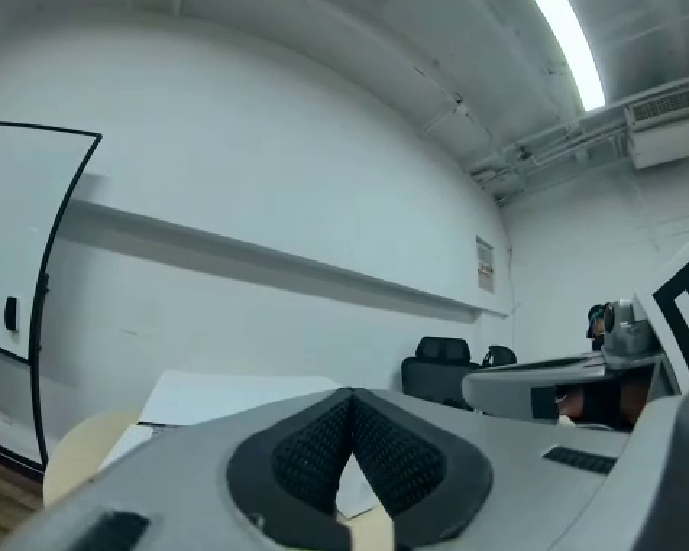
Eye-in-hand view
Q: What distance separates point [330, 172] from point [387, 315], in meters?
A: Somewhere around 0.95 m.
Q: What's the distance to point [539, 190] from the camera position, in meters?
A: Looks like 2.07 m.
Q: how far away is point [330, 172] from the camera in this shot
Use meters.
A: About 1.19 m.
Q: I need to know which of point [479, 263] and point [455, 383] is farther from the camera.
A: Looks like point [479, 263].
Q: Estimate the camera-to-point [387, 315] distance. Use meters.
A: The depth is 1.39 m.
